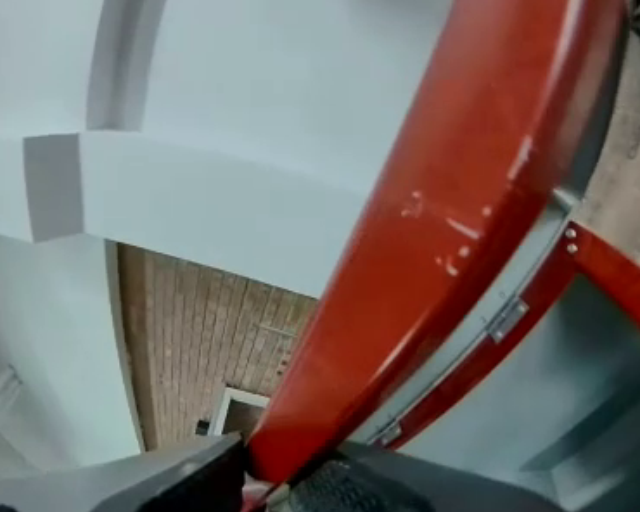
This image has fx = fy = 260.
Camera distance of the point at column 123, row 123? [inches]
Maybe 32.8 inches.

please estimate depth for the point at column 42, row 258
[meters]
The camera is 0.887 meters from the point at column 42, row 258.

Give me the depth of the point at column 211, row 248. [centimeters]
Approximately 89.4 centimeters.

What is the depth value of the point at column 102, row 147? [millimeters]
Roughly 715 millimeters.

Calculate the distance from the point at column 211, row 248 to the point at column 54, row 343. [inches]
Somewhere around 56.9 inches.

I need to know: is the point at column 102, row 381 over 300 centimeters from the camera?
No

